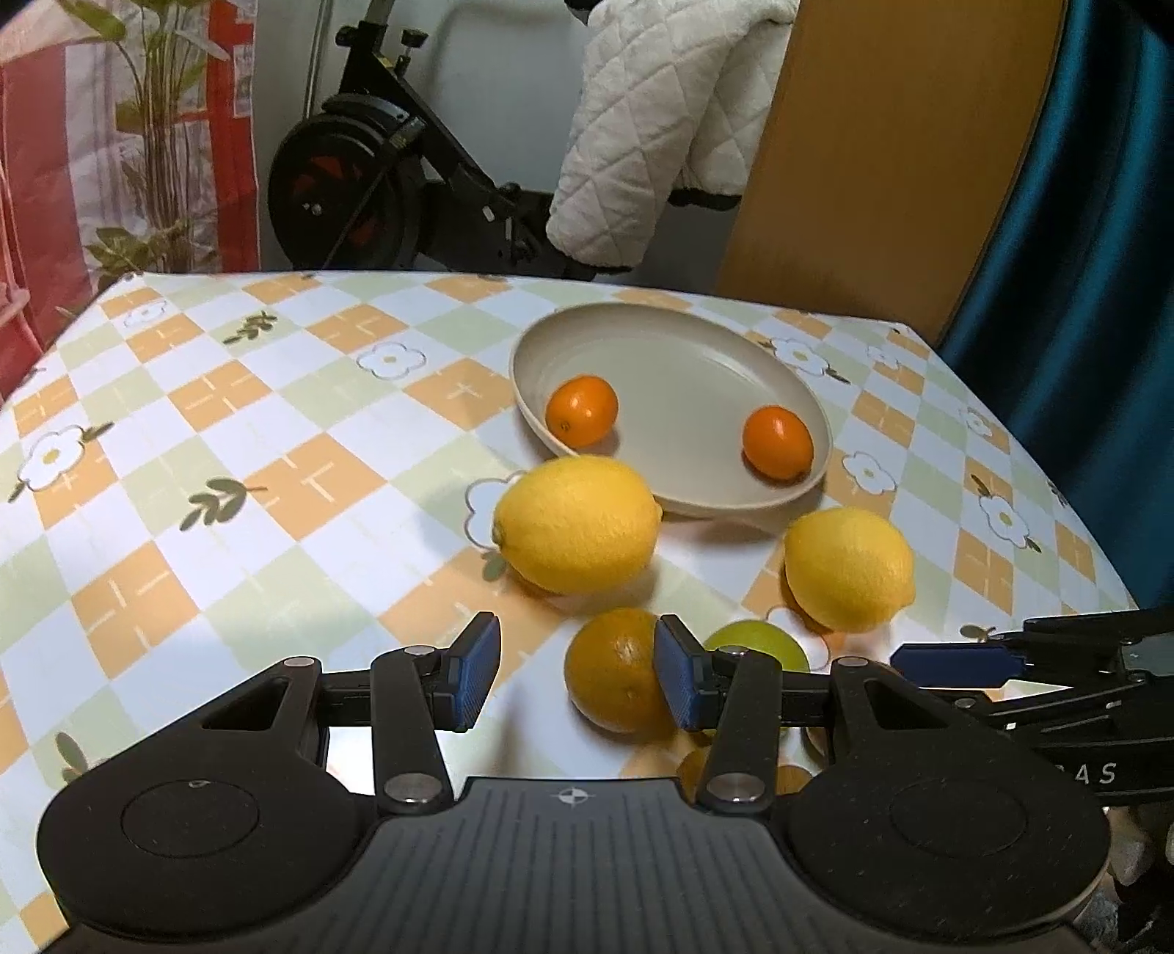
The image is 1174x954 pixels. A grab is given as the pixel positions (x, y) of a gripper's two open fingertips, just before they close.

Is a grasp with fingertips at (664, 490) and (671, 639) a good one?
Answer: No

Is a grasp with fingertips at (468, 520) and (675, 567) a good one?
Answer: Yes

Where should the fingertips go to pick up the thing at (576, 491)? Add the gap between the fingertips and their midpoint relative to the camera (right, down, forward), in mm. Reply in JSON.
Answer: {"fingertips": [[478, 529], [666, 552]], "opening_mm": 79, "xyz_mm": [0, 18, 226]}

